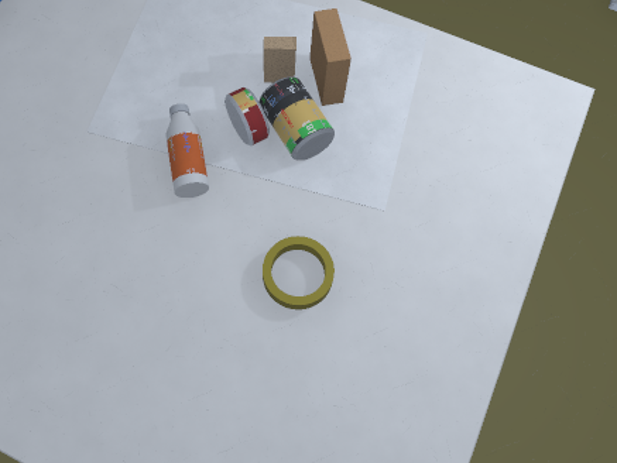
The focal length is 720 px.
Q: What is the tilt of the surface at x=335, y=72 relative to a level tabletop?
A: roughly 90°
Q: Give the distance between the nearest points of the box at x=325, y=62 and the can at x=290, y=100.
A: roughly 2.1 cm
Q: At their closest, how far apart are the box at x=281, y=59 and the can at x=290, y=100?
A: roughly 2.3 cm
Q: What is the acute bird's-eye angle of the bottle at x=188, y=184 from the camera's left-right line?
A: roughly 78°
